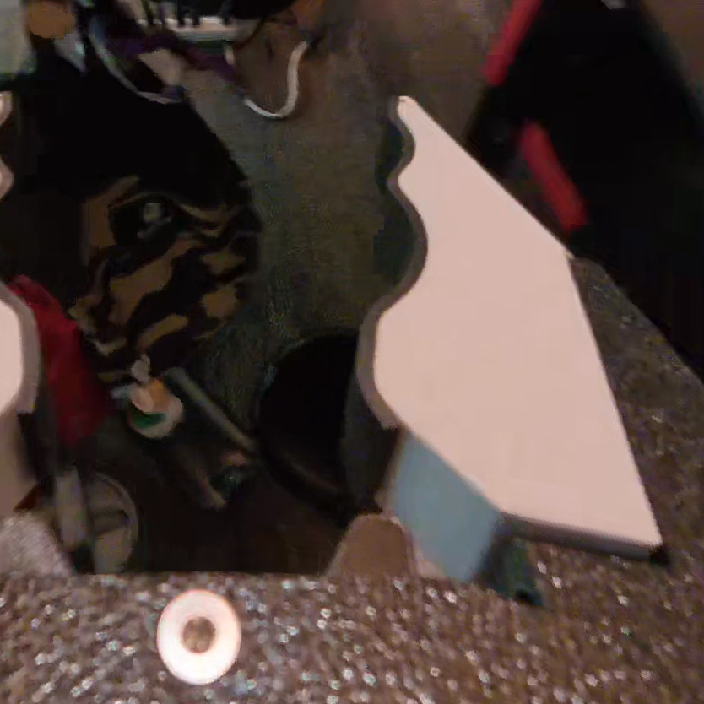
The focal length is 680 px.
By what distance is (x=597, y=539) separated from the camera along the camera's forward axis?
0.073 meters

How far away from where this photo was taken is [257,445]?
0.928 m

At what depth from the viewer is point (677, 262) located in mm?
429

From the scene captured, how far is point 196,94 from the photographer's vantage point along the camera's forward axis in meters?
1.177

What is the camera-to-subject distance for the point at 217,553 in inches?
34.76

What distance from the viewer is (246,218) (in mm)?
716

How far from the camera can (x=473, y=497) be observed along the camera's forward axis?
7.3 cm
